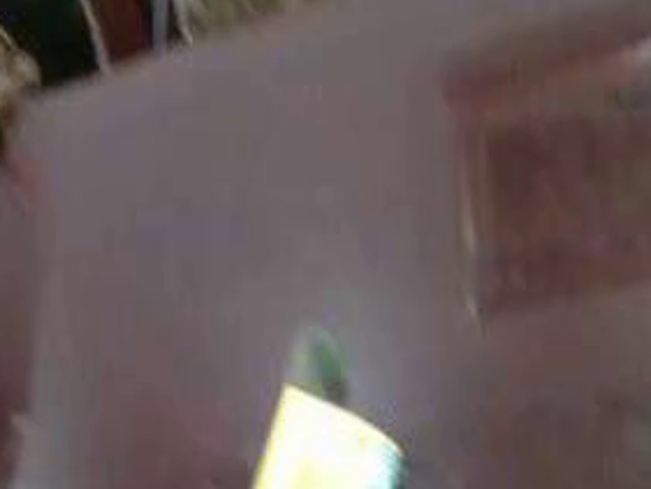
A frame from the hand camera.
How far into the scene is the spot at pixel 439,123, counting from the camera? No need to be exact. Depth: 57 cm.
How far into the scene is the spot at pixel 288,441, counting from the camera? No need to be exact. Depth: 35 cm.
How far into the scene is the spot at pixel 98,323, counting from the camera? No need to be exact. Depth: 52 cm.
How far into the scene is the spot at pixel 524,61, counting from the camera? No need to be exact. Depth: 59 cm.
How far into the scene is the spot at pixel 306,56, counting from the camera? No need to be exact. Depth: 68 cm.
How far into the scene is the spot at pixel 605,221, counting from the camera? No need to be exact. Depth: 46 cm.
